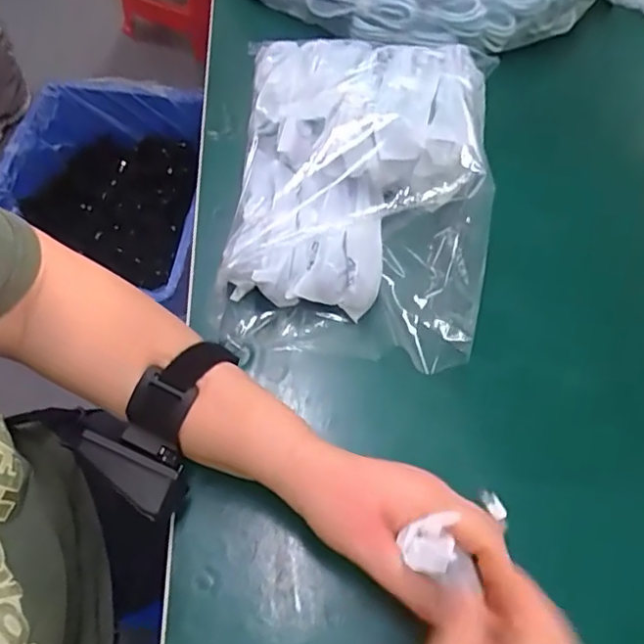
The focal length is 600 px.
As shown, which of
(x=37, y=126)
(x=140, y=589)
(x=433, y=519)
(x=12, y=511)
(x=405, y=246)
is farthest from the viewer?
(x=37, y=126)

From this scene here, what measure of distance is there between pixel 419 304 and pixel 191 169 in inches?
38.41

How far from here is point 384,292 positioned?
47.8 cm

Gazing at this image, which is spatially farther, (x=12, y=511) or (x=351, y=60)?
(x=351, y=60)

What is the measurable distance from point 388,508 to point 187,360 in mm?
148

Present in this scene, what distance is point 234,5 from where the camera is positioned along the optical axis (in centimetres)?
70.1

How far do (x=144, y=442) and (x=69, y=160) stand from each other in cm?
115.2

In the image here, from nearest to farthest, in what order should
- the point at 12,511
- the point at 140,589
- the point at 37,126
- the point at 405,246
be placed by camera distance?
1. the point at 12,511
2. the point at 405,246
3. the point at 140,589
4. the point at 37,126

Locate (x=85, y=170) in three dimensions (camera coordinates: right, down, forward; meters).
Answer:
(-0.524, -0.335, 1.326)

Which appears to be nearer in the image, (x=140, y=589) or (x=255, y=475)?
(x=255, y=475)

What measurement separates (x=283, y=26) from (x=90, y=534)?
551 mm

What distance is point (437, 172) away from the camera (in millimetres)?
468

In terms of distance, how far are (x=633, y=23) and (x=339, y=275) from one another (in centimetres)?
46.6

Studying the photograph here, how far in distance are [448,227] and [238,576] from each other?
0.996 feet

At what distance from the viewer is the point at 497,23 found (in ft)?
1.960

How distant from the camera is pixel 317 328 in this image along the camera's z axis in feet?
1.532

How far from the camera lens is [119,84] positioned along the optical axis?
131.4cm

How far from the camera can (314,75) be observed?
0.511 metres

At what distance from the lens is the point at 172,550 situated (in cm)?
38.1

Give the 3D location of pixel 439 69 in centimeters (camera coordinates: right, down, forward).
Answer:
(10.1, -21.7, 51.5)

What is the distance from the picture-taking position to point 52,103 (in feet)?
4.324

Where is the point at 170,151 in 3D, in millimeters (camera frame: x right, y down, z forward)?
(-344, -388, 1359)

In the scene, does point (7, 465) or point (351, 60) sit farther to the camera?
point (351, 60)
